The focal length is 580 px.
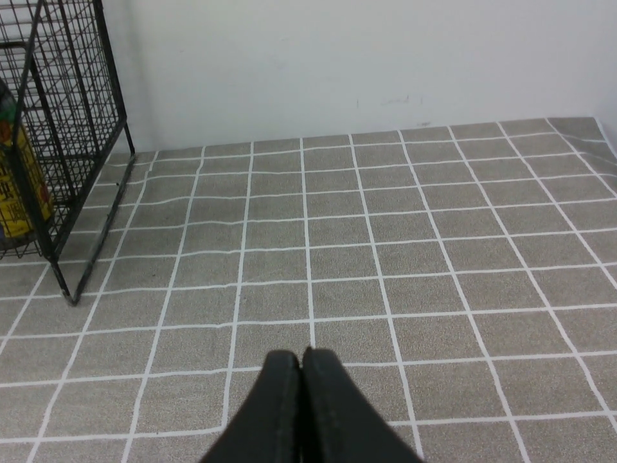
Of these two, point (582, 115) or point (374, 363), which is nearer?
point (374, 363)

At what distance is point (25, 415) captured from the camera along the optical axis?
0.311 meters

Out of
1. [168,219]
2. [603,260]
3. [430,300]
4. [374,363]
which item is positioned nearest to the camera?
[374,363]

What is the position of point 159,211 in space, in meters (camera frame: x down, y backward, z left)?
(-0.017, -0.485, 0.126)

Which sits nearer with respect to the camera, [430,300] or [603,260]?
[430,300]

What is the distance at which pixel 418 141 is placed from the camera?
56.9 centimetres

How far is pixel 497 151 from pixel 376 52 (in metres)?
0.143

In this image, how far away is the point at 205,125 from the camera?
0.580 m

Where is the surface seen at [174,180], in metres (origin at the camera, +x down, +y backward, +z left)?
(-0.047, -0.527, 0.122)

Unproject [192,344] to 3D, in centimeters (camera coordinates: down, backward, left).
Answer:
(6.9, -35.2, 7.1)

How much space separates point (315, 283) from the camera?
396 mm

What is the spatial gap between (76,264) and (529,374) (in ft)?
1.028

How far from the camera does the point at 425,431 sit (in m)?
0.296

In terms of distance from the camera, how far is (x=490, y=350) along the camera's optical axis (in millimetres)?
341

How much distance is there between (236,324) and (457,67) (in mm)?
341

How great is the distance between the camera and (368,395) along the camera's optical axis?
31.6 cm

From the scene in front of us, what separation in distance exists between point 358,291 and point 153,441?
16.1 centimetres

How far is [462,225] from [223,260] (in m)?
0.182

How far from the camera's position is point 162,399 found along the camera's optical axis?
31.8 cm

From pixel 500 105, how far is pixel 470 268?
0.809 ft

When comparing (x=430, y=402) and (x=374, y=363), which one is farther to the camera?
(x=374, y=363)

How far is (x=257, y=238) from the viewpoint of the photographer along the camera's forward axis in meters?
0.445

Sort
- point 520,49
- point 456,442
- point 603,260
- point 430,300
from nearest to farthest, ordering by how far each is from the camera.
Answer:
1. point 456,442
2. point 430,300
3. point 603,260
4. point 520,49
